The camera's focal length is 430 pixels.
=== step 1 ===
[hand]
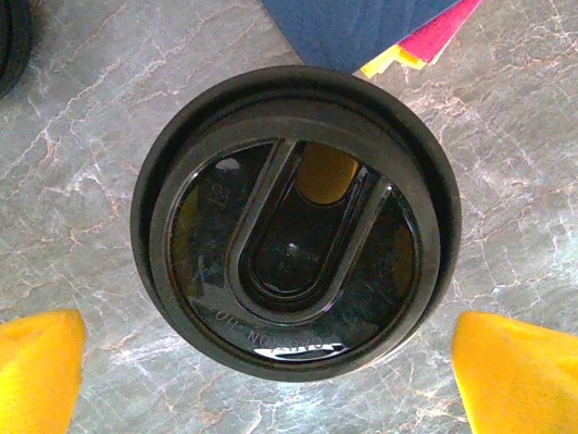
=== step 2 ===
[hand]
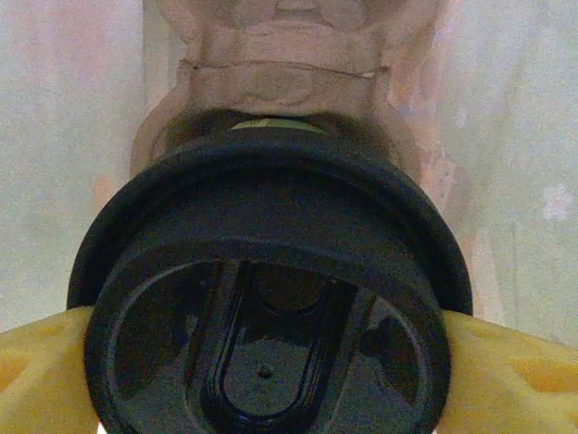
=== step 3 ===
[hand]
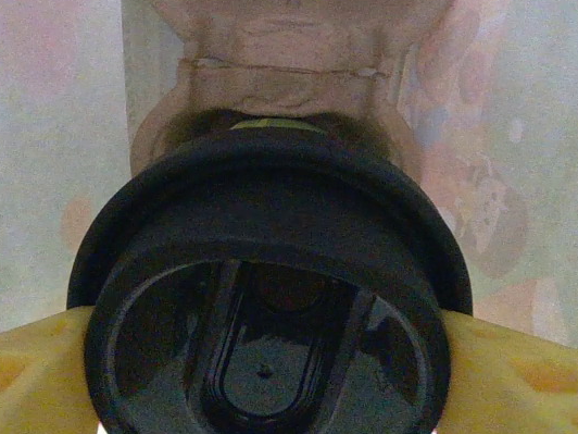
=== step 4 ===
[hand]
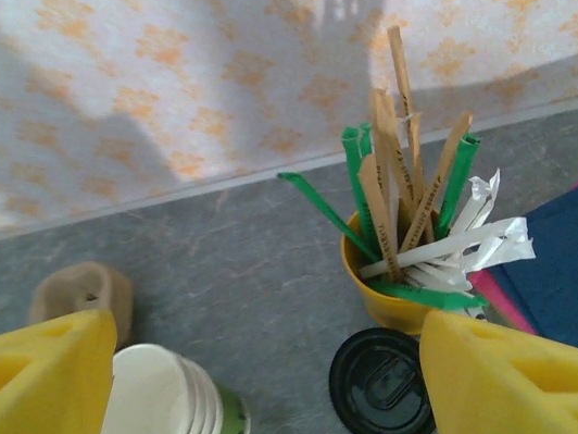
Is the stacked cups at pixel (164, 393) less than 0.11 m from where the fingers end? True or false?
False
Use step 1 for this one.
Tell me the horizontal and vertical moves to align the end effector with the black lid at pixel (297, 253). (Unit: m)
Right by 0.007 m, up by 0.007 m
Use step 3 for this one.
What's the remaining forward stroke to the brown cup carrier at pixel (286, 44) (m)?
About 0.060 m
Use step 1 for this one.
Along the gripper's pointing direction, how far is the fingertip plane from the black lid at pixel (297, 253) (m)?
About 0.019 m
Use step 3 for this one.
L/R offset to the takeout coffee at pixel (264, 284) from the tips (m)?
Left by 0.001 m
